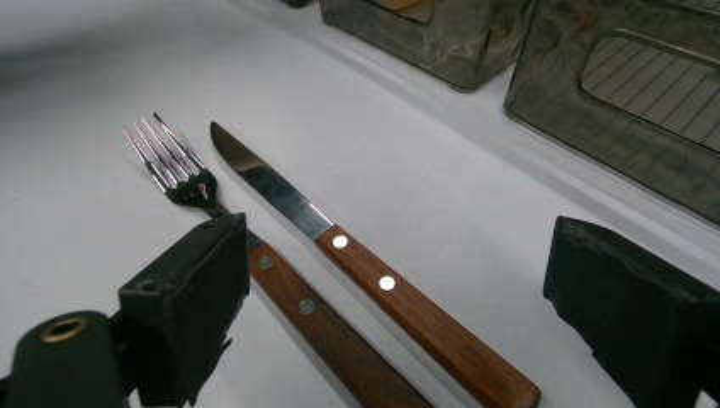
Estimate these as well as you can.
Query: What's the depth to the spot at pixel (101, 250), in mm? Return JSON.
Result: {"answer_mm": 165}
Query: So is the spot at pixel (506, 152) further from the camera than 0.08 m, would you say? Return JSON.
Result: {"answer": true}
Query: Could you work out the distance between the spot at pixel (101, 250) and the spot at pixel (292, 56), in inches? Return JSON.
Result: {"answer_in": 6.9}
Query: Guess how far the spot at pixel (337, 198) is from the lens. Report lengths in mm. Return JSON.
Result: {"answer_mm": 179}
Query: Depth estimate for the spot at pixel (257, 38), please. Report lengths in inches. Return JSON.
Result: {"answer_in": 11.2}
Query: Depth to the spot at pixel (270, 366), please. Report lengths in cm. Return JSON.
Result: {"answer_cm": 13.0}
